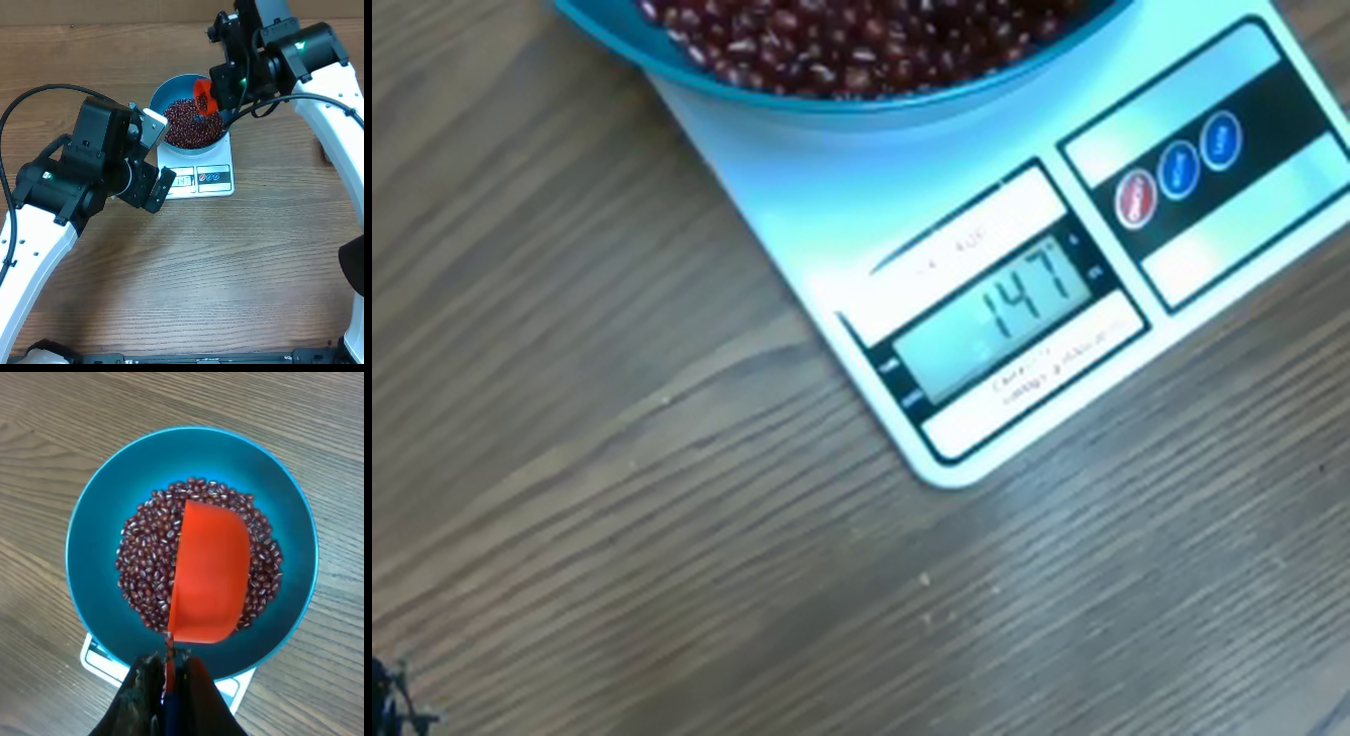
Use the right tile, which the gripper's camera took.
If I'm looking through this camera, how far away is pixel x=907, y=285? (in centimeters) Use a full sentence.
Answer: From the lens, pixel x=907, y=285 is about 28.7 cm away.
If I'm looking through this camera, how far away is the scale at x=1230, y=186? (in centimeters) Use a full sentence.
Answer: From the lens, the scale at x=1230, y=186 is about 28.7 cm away.
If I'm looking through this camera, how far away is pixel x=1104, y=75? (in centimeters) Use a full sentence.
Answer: From the lens, pixel x=1104, y=75 is about 28.7 cm away.
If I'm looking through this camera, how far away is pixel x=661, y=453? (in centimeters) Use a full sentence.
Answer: From the lens, pixel x=661, y=453 is about 30.6 cm away.
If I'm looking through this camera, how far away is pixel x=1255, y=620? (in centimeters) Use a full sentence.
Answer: From the lens, pixel x=1255, y=620 is about 29.3 cm away.
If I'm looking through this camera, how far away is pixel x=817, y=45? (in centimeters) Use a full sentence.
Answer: From the lens, pixel x=817, y=45 is about 25.7 cm away.
